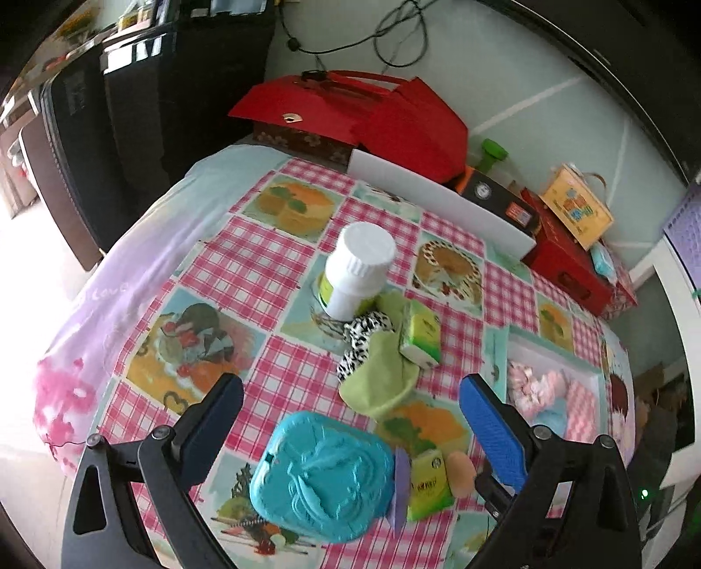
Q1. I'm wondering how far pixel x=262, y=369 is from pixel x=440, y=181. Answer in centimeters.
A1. 42.6 centimeters

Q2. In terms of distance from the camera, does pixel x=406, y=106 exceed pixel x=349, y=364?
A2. yep

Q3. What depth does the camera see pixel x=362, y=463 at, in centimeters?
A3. 14.3 centimeters

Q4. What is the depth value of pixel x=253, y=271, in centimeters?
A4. 28.9 centimeters

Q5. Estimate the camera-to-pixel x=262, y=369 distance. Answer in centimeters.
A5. 24.4 centimeters

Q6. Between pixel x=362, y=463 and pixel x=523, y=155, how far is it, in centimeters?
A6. 80.4 centimeters

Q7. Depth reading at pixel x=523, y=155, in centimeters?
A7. 55.1 centimeters

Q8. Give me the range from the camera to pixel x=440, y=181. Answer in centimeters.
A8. 43.8 centimeters

